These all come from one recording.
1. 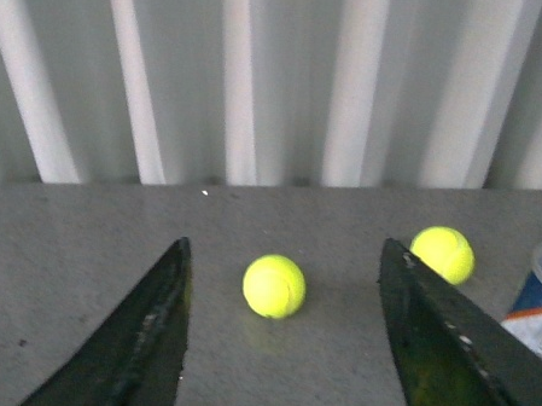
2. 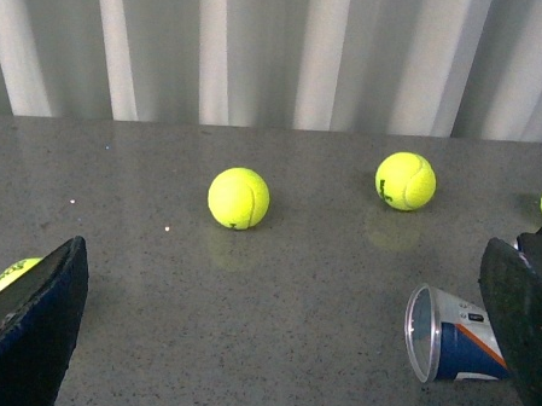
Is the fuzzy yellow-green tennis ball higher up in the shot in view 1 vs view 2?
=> No
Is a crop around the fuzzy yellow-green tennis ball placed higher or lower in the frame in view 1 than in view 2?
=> Lower
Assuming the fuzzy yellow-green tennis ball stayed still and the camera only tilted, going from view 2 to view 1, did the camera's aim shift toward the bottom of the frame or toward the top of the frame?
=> Toward the top of the frame
